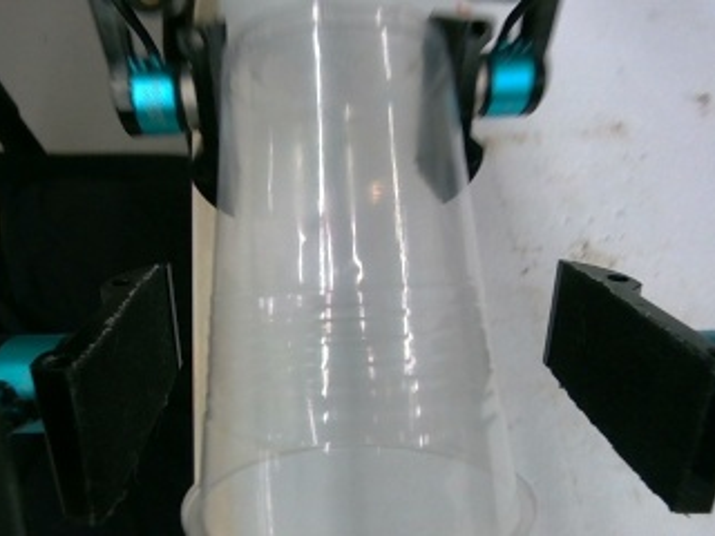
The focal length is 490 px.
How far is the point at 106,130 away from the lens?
1044mm

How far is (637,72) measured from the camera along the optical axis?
27.9 cm

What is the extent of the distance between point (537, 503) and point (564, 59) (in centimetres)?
22.9

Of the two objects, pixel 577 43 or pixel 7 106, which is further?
pixel 7 106

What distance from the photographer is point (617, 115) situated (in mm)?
269

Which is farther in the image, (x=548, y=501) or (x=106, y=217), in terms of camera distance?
(x=106, y=217)

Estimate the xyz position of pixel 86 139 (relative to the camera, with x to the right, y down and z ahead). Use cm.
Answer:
(-61.1, -29.0, 103.4)

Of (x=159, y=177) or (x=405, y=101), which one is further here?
(x=159, y=177)

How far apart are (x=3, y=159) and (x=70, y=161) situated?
0.066 m

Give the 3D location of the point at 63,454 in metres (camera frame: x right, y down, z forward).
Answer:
(-0.040, 0.026, 0.063)

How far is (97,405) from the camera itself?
6.7 cm

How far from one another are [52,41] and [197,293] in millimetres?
1278

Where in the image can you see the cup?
(340, 336)

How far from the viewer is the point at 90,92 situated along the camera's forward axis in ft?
3.540

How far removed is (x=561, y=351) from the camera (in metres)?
0.106

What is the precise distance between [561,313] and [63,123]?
1.230 metres

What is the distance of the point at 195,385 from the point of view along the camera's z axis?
21.1 centimetres

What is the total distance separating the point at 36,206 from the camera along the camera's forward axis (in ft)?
1.243
